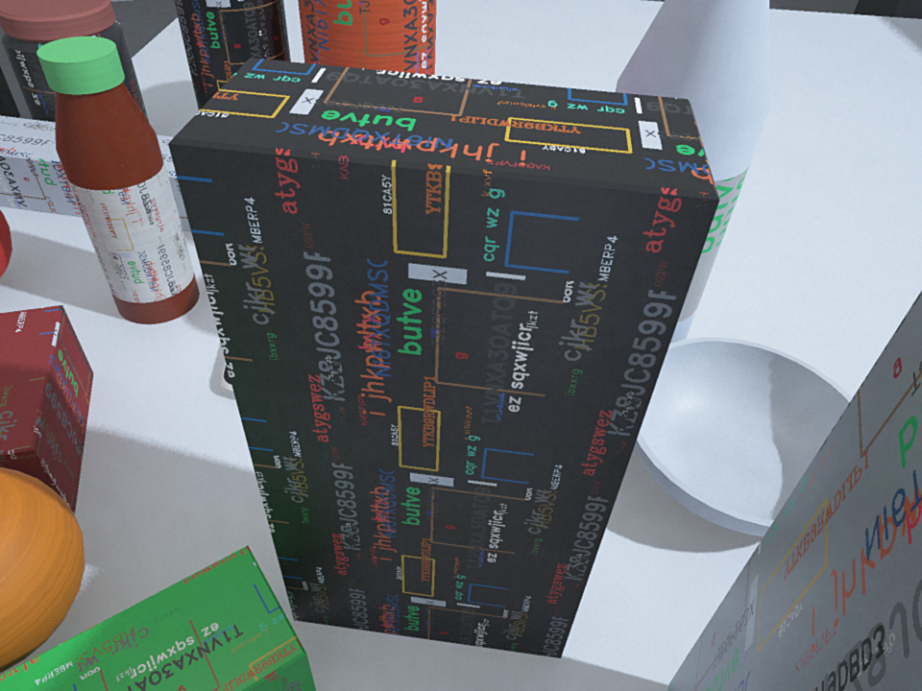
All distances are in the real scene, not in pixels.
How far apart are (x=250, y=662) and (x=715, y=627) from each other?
5.33 inches

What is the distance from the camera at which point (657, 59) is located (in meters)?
0.251

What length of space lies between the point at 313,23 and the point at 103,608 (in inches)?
13.27

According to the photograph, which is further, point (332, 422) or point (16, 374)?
point (16, 374)

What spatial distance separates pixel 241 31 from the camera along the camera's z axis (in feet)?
1.357

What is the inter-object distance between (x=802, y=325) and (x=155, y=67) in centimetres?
56.9

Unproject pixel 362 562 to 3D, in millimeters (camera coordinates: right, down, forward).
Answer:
(-31, 68, 213)

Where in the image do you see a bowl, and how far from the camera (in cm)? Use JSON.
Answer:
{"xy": [736, 428], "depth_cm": 32.0}

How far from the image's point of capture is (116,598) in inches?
9.87

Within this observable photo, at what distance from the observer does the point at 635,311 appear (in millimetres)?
134

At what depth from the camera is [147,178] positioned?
0.314m

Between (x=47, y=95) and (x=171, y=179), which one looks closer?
(x=171, y=179)

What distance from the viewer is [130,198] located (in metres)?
0.312

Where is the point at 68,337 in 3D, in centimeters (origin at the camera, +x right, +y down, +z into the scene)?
(-17.4, -0.4, 30.3)

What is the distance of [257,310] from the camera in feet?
0.478

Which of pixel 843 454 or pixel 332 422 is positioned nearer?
pixel 843 454

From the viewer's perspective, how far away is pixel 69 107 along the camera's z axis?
0.287 m
